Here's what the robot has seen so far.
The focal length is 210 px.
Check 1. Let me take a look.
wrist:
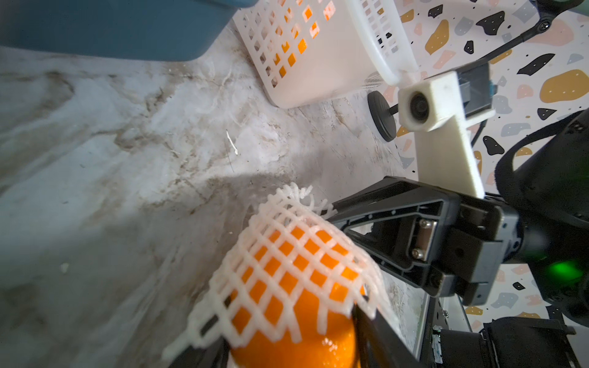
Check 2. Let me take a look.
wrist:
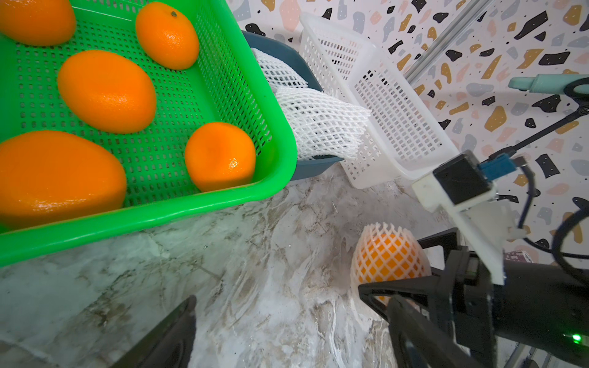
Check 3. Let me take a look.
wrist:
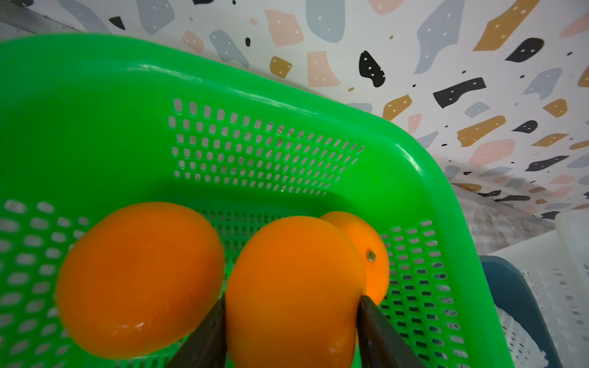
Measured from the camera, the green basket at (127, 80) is 9.5 cm away.
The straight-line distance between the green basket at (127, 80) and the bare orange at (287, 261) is 10.5 cm.
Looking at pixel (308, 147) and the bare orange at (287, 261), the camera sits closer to the bare orange at (287, 261).
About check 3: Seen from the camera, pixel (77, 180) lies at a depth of 11.2 cm.
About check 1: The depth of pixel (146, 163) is 11.0 cm.
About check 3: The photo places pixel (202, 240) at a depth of 11.5 cm.
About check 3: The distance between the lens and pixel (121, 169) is 12.7 cm.
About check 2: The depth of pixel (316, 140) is 27.4 cm.
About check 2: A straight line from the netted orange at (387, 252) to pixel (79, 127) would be 33.7 cm long.
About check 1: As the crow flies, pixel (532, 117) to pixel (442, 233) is 52.2 cm.
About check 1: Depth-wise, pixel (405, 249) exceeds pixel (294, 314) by 6.8 cm.
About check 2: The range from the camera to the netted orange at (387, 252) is 21.1 cm.
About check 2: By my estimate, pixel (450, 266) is 17.1 cm from the camera.
